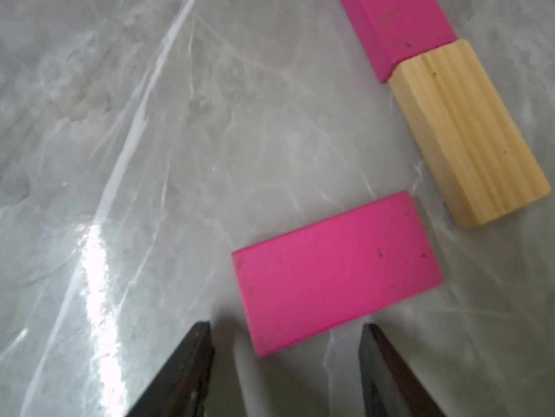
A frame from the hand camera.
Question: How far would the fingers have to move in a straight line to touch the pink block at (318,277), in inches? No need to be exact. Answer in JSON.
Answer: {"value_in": 1}

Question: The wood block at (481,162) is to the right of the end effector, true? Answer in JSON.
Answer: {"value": true}

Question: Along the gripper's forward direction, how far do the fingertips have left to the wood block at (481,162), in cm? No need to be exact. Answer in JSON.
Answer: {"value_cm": 3}

